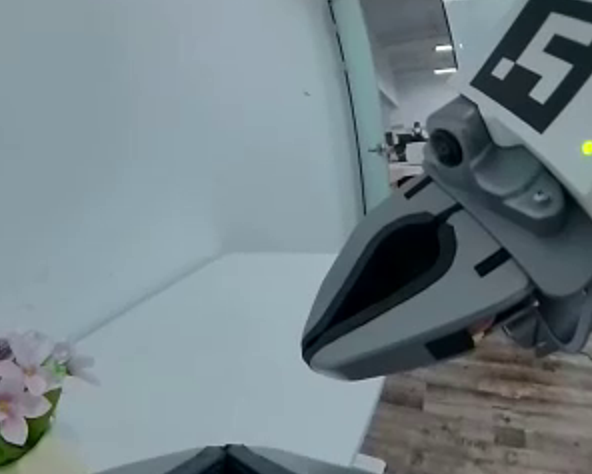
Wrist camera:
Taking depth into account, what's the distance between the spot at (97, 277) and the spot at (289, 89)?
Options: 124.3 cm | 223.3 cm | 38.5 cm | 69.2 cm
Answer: 124.3 cm
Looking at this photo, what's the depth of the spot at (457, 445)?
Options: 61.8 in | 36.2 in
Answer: 36.2 in
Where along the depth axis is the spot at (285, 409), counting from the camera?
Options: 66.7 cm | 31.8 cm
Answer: 31.8 cm
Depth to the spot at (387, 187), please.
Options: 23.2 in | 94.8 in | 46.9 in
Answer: 94.8 in
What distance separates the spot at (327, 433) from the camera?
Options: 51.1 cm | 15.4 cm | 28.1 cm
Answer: 28.1 cm
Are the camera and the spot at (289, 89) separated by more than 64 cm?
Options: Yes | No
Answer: Yes
